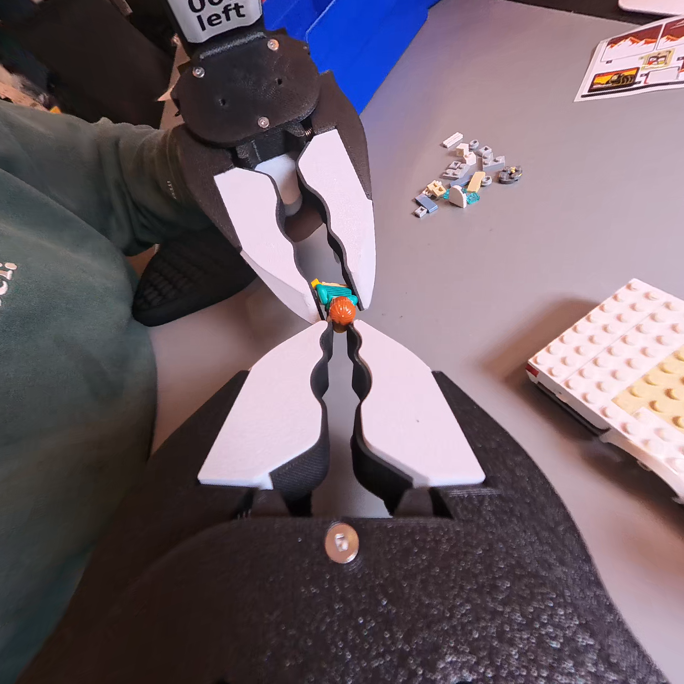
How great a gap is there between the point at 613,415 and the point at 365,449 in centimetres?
11.5

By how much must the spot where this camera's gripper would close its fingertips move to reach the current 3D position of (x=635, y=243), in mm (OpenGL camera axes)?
(171, 49, -23)

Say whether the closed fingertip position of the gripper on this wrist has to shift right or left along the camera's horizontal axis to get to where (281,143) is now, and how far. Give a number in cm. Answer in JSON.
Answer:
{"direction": "left", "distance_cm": 3.3}

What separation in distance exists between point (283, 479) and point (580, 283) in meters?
0.197

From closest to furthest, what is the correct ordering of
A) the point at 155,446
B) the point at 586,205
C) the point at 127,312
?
the point at 586,205 → the point at 155,446 → the point at 127,312

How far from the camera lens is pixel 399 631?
40mm

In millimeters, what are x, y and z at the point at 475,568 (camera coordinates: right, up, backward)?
(22, -37, -47)

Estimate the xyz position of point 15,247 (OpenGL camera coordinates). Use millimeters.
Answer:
(-261, 75, -229)

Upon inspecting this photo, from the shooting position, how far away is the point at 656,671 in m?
0.040

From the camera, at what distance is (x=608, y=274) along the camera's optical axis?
0.542ft

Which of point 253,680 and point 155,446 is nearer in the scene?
point 253,680

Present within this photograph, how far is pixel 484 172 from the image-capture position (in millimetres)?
230

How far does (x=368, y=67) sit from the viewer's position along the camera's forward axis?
0.346 meters

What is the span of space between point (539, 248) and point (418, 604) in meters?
0.214

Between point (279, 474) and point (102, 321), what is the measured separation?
282 mm

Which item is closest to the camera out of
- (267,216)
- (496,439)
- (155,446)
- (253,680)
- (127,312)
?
(253,680)

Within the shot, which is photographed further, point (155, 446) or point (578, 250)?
point (155, 446)

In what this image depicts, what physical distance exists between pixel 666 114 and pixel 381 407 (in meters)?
0.297

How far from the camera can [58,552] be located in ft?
0.584

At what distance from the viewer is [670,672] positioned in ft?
0.326

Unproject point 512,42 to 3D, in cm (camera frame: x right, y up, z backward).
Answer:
(18.1, 31.8, -30.5)

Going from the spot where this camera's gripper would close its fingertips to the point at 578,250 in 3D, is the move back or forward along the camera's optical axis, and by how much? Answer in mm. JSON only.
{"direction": "forward", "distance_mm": 34}

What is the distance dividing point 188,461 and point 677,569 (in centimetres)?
17.8

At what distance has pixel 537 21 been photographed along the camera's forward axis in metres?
0.305

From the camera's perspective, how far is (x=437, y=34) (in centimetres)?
38.0

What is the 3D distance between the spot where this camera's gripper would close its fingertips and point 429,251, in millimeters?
123
